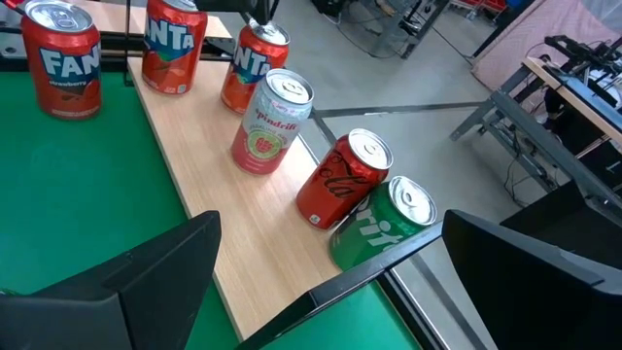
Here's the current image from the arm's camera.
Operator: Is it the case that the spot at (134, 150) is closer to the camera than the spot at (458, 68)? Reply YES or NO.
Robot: YES.
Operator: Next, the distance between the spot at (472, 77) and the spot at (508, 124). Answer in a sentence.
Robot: The segment joining the spot at (472, 77) and the spot at (508, 124) has a length of 143.9 centimetres.
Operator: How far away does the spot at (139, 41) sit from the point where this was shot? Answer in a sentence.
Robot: The spot at (139, 41) appears at a camera distance of 50.3 centimetres.
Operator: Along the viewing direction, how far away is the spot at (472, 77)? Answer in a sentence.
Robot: In this image, the depth of the spot at (472, 77) is roughly 404.3 centimetres.
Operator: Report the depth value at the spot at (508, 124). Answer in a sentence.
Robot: From the viewpoint of this photo, the spot at (508, 124) is 287.4 centimetres away.
